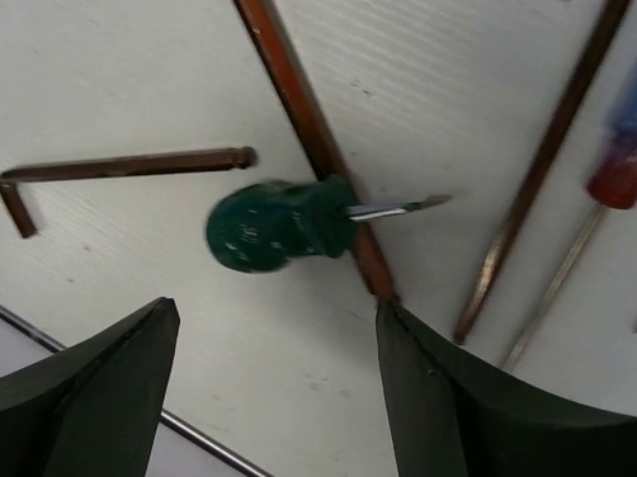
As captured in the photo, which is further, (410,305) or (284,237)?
(410,305)

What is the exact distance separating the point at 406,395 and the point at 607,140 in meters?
0.10

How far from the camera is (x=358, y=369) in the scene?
237mm

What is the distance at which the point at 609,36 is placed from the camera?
0.14 m

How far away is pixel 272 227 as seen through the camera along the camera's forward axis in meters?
0.17

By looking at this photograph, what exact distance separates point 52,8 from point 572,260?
218 mm

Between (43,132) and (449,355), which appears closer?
(449,355)

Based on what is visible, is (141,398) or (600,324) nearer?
(141,398)

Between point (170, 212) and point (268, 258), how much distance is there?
0.07 meters

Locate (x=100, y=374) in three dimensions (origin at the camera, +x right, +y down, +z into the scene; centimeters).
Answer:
(-4.1, 2.6, 9.1)

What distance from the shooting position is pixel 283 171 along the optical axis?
0.20 m

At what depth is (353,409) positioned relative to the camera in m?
0.25

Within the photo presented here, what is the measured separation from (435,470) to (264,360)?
6.99 inches

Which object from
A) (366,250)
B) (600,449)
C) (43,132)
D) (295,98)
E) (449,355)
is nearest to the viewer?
(600,449)

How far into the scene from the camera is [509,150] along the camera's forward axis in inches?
6.39

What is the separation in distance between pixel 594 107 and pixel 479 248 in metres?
0.06

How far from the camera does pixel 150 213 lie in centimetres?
23.3

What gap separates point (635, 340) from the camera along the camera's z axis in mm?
180

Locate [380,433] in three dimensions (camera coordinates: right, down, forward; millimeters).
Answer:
(32, 101, 254)

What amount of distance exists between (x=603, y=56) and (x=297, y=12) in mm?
91

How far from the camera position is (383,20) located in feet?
0.51

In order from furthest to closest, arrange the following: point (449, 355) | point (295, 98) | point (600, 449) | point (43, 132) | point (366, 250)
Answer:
point (43, 132) > point (366, 250) > point (295, 98) > point (449, 355) > point (600, 449)

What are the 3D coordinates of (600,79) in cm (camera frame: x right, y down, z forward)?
(8.0, -4.5, 14.4)
